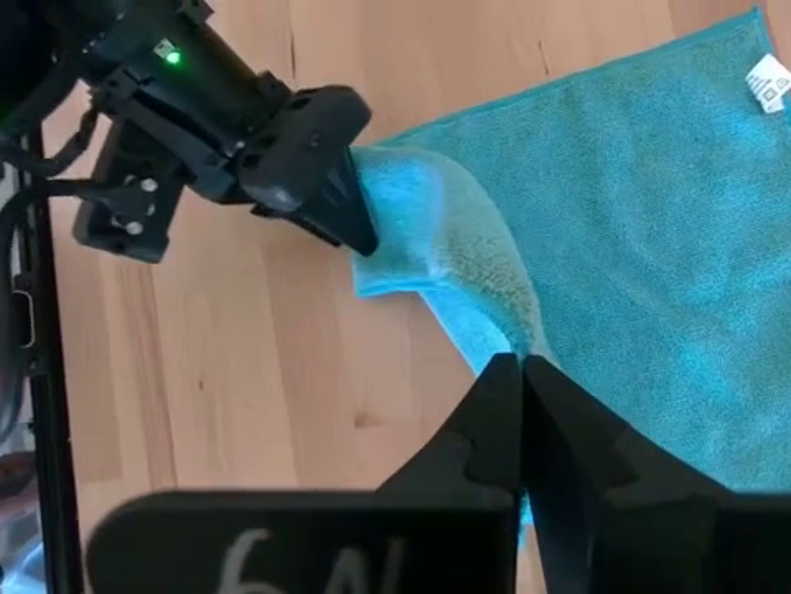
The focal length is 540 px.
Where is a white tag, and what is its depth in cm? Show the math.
Position in the image: (767, 78)
Endpoints: (753, 67), (783, 97)
Apparent span = sqrt((783 - 753)**2 + (97 - 67)**2) = 42 px
Actual span ~ 2.3 cm
Distance from the camera = focal length * actual span / apparent span = 540 * 2.3 / 42 = 29.6 cm
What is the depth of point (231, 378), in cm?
36.9
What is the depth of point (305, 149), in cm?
22.3
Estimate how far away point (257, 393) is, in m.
0.363
